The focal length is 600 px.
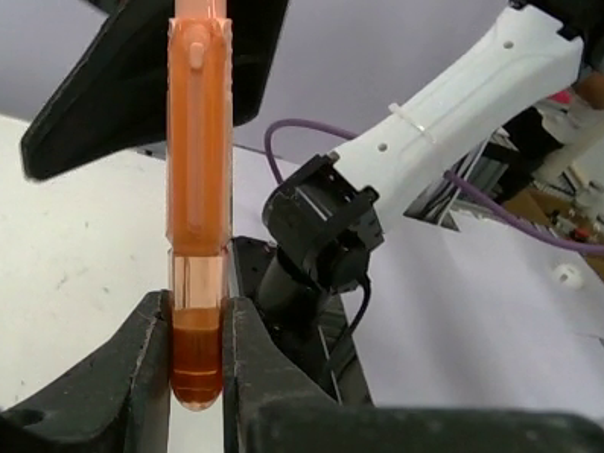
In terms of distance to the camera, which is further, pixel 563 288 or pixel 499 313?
pixel 563 288

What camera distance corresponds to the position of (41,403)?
0.251 ft

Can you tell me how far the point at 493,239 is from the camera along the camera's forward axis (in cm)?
88.5

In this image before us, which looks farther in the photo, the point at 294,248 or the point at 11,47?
the point at 11,47

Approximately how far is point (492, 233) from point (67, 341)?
0.659m

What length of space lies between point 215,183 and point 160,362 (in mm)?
37

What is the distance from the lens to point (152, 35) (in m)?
0.158

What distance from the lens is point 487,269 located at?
0.802 m

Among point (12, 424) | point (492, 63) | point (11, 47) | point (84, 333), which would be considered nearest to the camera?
point (12, 424)

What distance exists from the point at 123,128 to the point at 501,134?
107.6 centimetres

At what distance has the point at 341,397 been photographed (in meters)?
0.512

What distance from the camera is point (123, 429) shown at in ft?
0.236

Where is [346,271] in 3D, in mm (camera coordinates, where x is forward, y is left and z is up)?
(459, -32, -34)

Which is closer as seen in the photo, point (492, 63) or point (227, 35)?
point (227, 35)

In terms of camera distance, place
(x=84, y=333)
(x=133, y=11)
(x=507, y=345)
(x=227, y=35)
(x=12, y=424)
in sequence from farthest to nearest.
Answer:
(x=507, y=345)
(x=84, y=333)
(x=133, y=11)
(x=227, y=35)
(x=12, y=424)

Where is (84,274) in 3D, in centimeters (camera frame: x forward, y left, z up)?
(47.8, 18.1, -4.0)

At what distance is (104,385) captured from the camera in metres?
0.085

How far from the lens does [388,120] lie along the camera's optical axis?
0.468 meters

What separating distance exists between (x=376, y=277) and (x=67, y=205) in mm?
340

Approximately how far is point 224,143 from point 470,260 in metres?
0.728

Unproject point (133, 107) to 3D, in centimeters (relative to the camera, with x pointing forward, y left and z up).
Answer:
(16.9, 4.9, 3.5)

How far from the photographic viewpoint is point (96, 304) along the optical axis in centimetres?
45.8

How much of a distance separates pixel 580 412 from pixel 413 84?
16.17 inches
